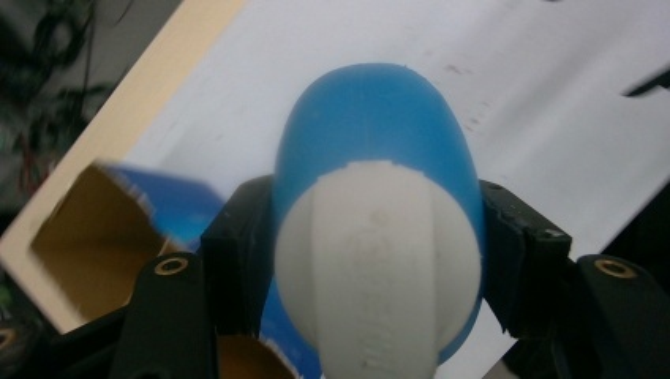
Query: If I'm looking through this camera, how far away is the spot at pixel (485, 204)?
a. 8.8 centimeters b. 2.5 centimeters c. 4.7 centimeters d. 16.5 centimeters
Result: a. 8.8 centimeters
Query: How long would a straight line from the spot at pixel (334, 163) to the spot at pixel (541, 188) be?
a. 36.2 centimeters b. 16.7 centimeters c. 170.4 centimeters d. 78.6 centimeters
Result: a. 36.2 centimeters
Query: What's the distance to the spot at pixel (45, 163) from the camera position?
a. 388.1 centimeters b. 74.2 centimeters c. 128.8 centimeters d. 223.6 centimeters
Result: c. 128.8 centimeters
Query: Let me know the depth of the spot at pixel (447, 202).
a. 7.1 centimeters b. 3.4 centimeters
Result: a. 7.1 centimeters
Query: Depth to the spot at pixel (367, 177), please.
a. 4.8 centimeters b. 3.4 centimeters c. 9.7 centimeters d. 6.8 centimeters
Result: d. 6.8 centimeters
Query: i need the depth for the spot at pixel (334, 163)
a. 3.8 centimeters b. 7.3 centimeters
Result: b. 7.3 centimeters
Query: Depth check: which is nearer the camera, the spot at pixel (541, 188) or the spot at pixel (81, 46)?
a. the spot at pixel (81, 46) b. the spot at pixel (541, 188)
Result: b. the spot at pixel (541, 188)
